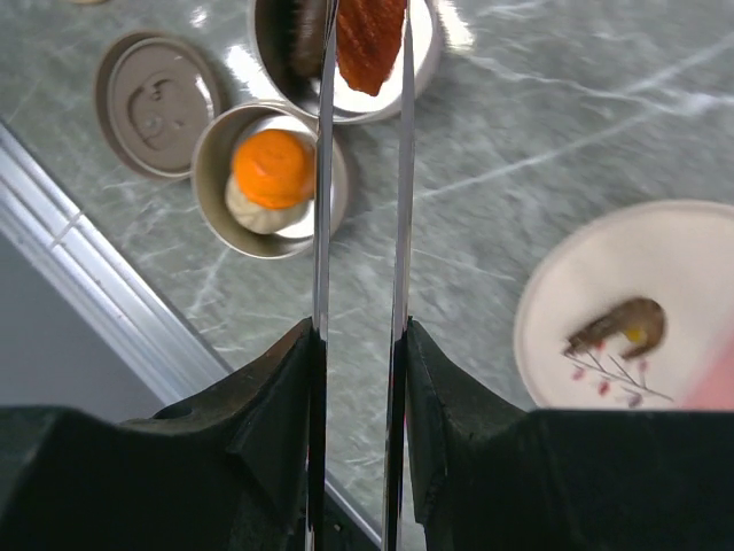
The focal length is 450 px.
> Looking at this photo, is the surface at (87,226) or the pink plate at (677,263) farther from where the picture was taken? Reply in plain English.
Between the surface at (87,226) and the pink plate at (677,263), the greater distance from the camera belongs to the surface at (87,226).
> Looking at this photo, is the surface at (602,370) or the surface at (147,286) farther from where the picture was taken? Reply in plain English.
Between the surface at (602,370) and the surface at (147,286), the greater distance from the camera belongs to the surface at (147,286).
> Looking at this photo, is the surface at (40,107) or the orange chunk at (275,167) farther from where the picture was taken? Reply in plain English.
Between the surface at (40,107) and the orange chunk at (275,167), the greater distance from the camera belongs to the surface at (40,107).
> Looking at this photo, is the surface at (533,141) or the surface at (263,476) farther from where the picture was taken? Reply in plain English.
Between the surface at (533,141) and the surface at (263,476), the greater distance from the camera belongs to the surface at (533,141).
> I want to know how far the surface at (555,211) is from the camera. Reply in plain English.
The range from the camera to the surface at (555,211) is 33.5 centimetres.
> Straight-line distance, the surface at (533,141) to the orange chunk at (275,167)? Reply in plain English.
The segment joining the surface at (533,141) and the orange chunk at (275,167) has a length of 18.6 centimetres.
